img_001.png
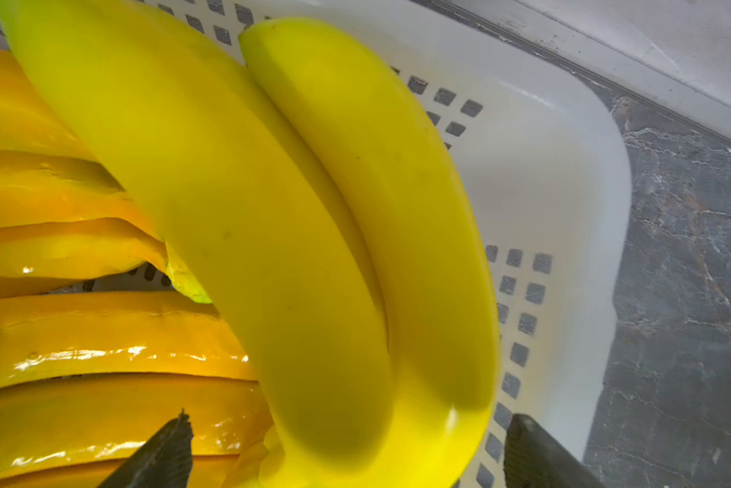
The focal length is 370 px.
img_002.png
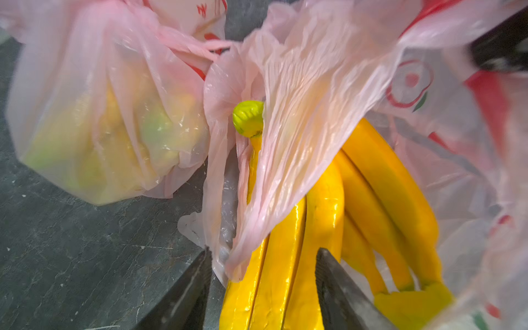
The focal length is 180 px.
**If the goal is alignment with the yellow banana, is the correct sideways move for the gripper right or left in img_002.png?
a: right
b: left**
a

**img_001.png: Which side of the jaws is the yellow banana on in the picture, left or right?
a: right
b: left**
b

